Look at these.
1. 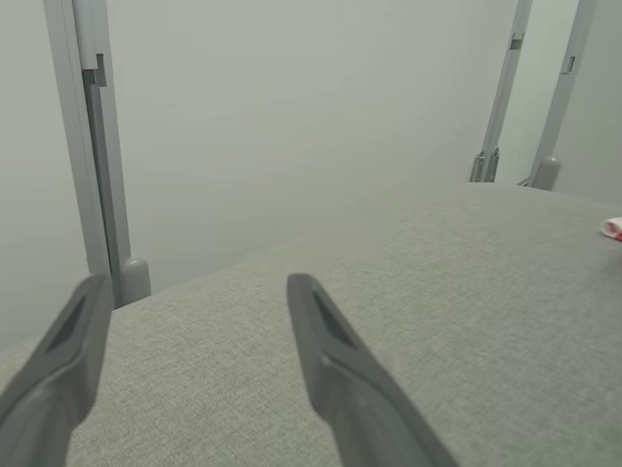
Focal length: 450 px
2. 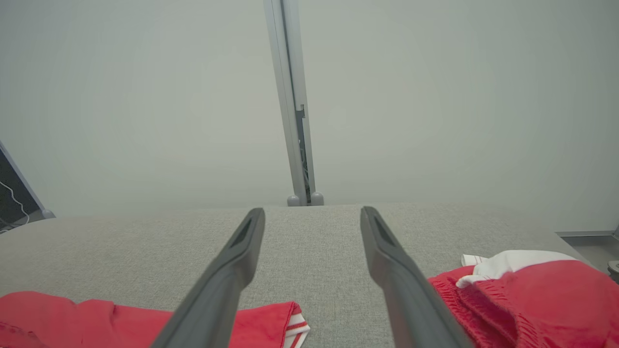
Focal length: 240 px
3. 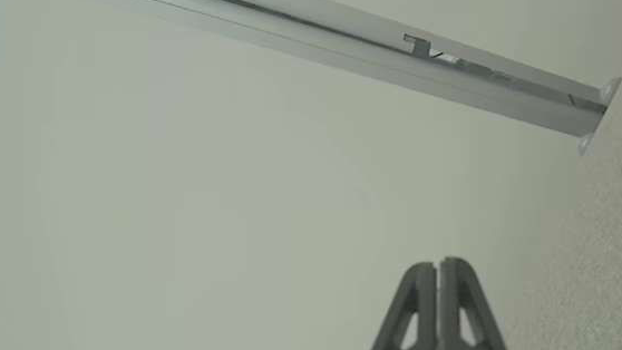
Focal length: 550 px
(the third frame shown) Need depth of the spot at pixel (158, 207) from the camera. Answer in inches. Approximately 32.8 in.
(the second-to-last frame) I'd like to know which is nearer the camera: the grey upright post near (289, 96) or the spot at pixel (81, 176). The grey upright post near (289, 96).
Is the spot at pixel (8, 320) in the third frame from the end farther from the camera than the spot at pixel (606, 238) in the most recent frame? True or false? True.
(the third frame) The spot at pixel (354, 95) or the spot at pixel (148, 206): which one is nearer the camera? The spot at pixel (354, 95).
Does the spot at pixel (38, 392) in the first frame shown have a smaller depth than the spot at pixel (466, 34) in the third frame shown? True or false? True.
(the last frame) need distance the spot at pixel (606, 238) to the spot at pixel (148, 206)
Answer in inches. Approximately 26.4 in.
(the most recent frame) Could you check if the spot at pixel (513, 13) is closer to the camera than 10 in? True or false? False.
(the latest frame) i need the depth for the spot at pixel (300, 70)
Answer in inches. Approximately 27.5 in.
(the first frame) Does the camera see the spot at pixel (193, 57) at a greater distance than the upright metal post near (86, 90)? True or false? True.
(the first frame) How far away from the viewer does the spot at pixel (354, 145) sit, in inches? Approximately 33.6 in.
